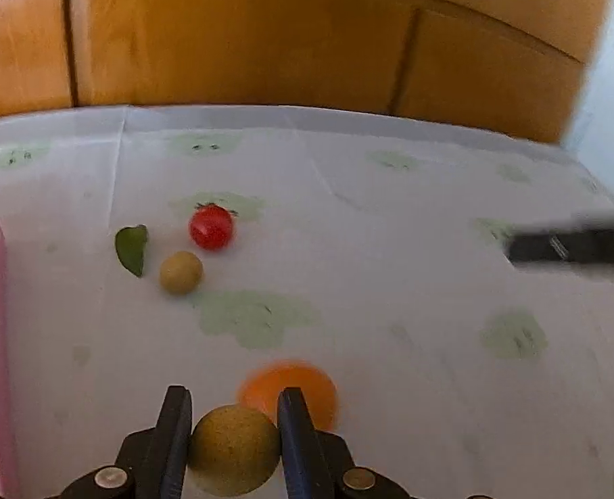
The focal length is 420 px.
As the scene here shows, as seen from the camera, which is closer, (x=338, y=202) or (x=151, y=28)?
(x=338, y=202)

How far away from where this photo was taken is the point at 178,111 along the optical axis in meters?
0.400

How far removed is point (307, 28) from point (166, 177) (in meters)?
0.256

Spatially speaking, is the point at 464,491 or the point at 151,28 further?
the point at 151,28

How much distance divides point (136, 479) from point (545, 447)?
0.751ft

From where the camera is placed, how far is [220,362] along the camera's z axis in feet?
0.646

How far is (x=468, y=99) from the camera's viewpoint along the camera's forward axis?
1.807ft

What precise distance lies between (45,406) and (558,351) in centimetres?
32.5

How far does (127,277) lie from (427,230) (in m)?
0.229

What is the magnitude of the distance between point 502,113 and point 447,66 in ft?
0.471

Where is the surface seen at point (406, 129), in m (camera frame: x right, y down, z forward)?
(0.125, -0.146, 0.483)

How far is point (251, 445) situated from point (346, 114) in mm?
438

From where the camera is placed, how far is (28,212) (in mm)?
245

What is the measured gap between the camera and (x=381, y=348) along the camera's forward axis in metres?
0.227

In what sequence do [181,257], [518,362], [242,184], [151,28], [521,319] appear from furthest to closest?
[151,28], [242,184], [521,319], [518,362], [181,257]

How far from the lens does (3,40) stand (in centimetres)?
31.1

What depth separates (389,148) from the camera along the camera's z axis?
430 mm

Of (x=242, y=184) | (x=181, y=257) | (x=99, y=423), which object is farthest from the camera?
(x=242, y=184)

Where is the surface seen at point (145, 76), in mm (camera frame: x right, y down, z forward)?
(-169, -195, 405)

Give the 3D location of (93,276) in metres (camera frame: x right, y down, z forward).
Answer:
(-0.123, 0.014, 0.217)

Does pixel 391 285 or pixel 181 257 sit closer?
pixel 181 257

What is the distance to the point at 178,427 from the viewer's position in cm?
9.1

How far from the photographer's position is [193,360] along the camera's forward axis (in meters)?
0.194
